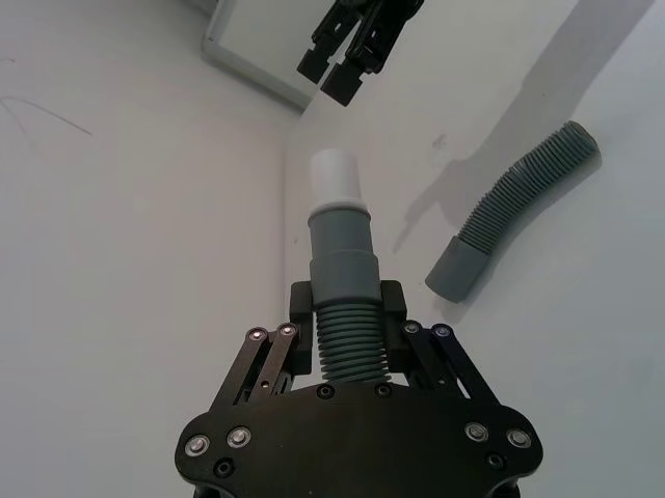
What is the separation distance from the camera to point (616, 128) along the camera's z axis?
0.887 ft

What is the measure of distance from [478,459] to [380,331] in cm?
6.4

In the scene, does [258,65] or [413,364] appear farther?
[258,65]

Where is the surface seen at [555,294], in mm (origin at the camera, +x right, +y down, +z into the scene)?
(136, 26, 247)

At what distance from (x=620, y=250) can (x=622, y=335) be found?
0.05m

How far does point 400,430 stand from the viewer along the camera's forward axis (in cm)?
9.9

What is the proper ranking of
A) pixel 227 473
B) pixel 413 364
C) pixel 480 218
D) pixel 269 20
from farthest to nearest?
pixel 269 20 → pixel 480 218 → pixel 413 364 → pixel 227 473

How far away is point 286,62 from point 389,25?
1.12 metres

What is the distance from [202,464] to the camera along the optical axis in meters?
0.09

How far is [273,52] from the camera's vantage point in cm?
124.4

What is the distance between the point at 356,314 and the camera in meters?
0.15

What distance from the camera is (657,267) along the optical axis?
206 mm

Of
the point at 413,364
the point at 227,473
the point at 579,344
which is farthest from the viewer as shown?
the point at 579,344

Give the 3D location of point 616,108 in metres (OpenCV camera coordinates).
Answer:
(0.196, -0.098, 0.278)

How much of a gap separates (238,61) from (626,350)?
1.30 meters

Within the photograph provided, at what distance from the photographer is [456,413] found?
0.10 m

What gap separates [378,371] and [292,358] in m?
0.03

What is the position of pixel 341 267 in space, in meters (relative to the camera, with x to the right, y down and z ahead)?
(0.004, 0.006, 0.156)

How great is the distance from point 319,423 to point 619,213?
0.23 meters

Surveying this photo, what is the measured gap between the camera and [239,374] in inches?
5.19

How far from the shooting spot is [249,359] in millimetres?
139

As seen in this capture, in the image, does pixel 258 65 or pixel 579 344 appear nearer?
pixel 579 344

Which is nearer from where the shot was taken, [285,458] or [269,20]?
[285,458]
